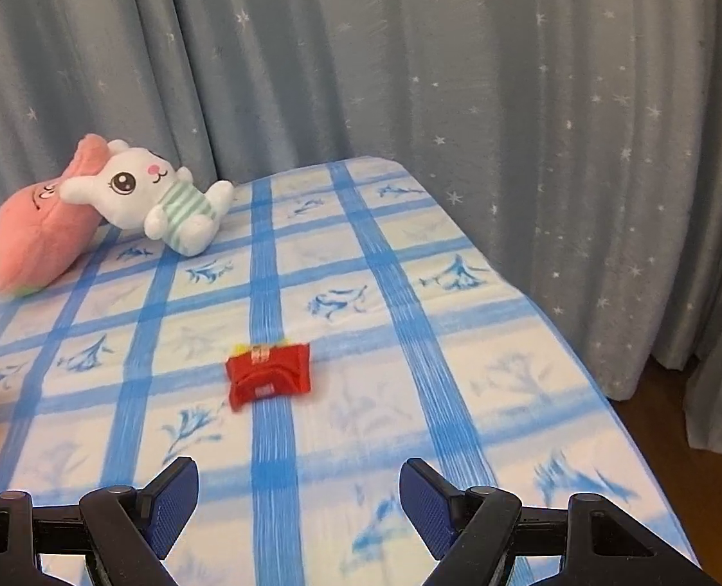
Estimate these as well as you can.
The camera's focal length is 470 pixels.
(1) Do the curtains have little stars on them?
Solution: Yes, the curtains are dotted with small pale stars.
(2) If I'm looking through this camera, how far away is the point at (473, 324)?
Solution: Approximately 14.8 in
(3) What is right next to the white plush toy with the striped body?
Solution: A pink plush toy
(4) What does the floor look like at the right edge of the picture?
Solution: Dark brown, like wood
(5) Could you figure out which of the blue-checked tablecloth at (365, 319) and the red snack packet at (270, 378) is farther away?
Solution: The blue-checked tablecloth
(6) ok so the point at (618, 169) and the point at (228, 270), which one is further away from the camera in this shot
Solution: The point at (618, 169)
